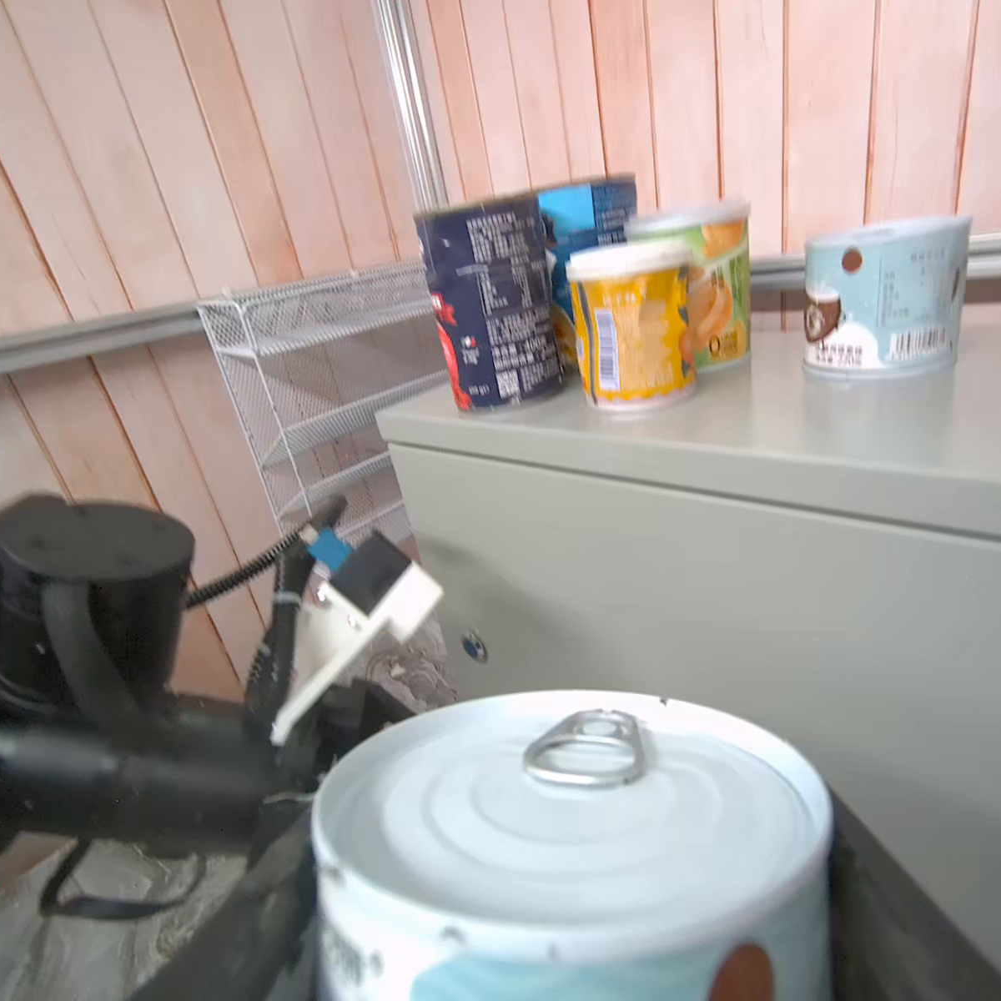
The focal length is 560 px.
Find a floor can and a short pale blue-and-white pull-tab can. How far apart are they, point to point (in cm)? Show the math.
Floor can: at (580, 846), depth ≈ 6.9 cm
Short pale blue-and-white pull-tab can: at (886, 276), depth ≈ 26.2 cm
Gap in the image plane ≈ 20.1 cm
Depth gap = 26.2 - 6.9 = 19.3 cm
Total distance = √(gap in the image plane² + depth gap²) = √(20.1² + 19.3²) = 27.9 cm
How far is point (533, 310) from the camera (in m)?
0.319
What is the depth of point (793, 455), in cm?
21.5
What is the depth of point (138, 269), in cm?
58.6
